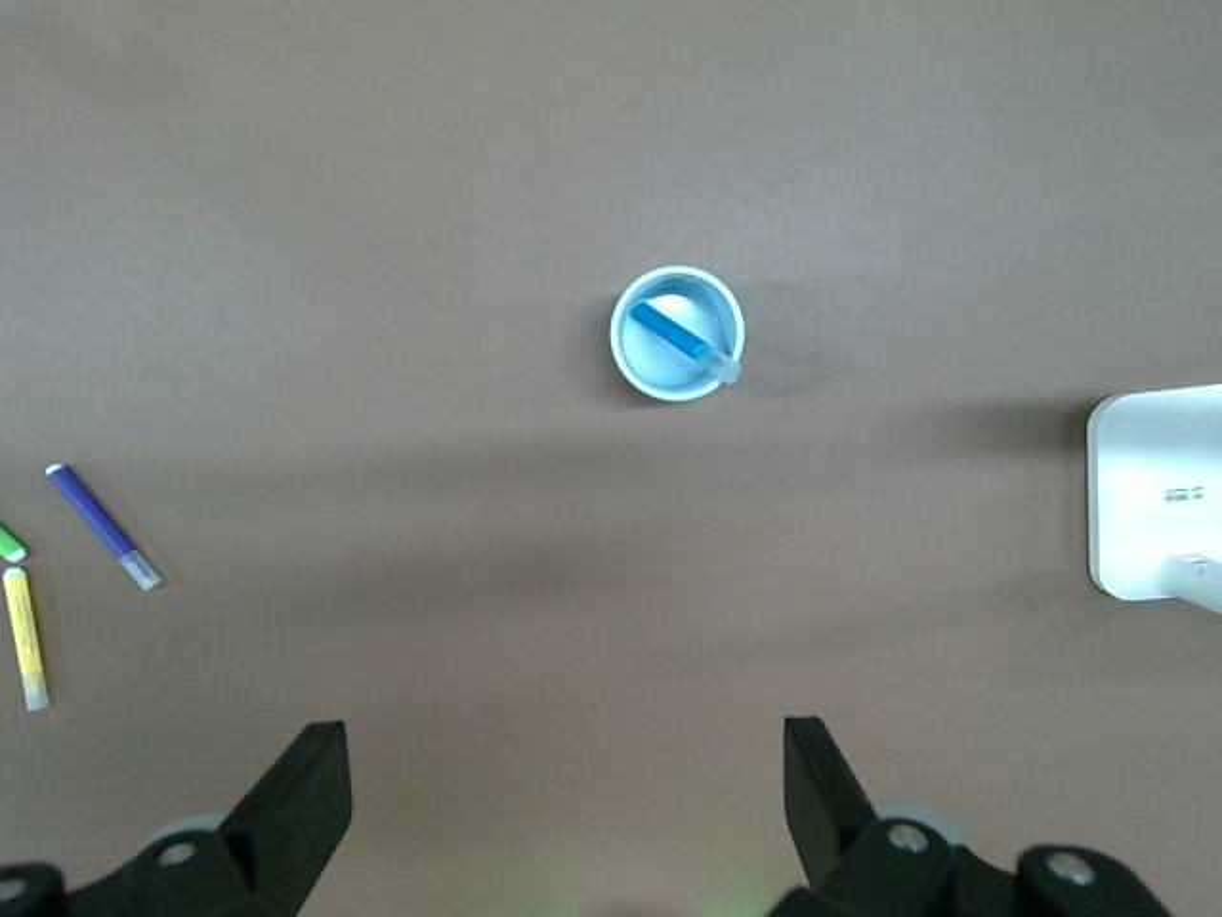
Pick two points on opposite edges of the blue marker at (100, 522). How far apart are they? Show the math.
Actual size ≈ 13.2 cm
Opposite edges: (53, 465), (153, 585)
Size in pixels = sqrt((153 - 53)^2 + (585 - 465)^2) = 156 px
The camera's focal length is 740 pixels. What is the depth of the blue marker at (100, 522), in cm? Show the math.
Depth = focal length * actual size / size in pixels = 740 * 13.2 / 156 = 62.6 cm
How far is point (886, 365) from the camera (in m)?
0.591
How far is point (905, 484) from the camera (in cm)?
60.6
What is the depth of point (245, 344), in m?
0.613
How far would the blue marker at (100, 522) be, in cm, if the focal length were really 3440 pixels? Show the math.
Depth = focal length * actual size / size in pixels = 3440 * 13.2 / 156 = 291.1 cm
